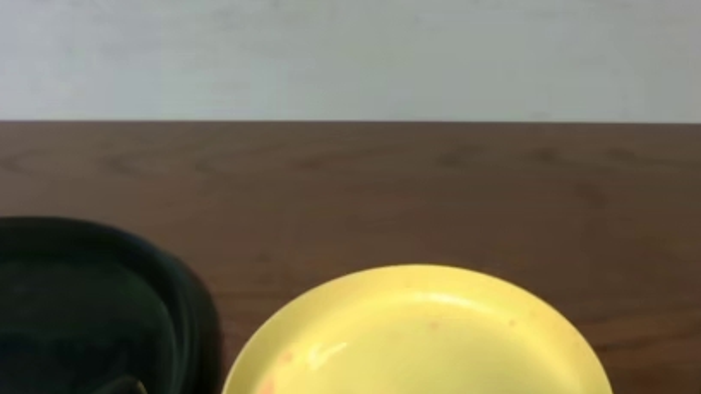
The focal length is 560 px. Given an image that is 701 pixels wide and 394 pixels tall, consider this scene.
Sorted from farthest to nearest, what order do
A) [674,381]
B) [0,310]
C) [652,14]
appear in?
1. [652,14]
2. [0,310]
3. [674,381]

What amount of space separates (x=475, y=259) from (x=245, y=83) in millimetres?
344

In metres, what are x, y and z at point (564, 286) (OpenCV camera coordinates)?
(0.145, 0.061, 0.360)

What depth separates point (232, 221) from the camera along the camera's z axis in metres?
0.461

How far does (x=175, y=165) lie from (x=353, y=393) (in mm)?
342

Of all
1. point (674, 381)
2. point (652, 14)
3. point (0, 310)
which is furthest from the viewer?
point (652, 14)

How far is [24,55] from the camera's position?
25.17 inches

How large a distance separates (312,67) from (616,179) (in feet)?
1.066

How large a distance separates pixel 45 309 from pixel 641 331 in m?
0.378

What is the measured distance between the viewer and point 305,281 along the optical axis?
1.272 ft

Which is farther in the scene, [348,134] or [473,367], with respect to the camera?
[348,134]

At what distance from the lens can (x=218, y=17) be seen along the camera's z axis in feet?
1.917

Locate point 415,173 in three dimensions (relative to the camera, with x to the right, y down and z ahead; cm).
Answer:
(6.1, -2.1, 51.2)

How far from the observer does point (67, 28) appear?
24.20 inches

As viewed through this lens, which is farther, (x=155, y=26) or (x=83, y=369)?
(x=155, y=26)

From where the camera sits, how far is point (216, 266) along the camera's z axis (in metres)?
0.409

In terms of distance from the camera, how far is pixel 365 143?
0.572 meters

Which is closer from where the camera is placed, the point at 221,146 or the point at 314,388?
the point at 314,388

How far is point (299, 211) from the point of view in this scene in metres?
0.468

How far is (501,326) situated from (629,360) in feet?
0.251

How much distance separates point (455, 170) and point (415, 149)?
2.31 inches

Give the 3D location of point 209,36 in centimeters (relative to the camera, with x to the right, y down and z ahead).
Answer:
(-14.3, -16.5, 59.6)

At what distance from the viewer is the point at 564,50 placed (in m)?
0.552
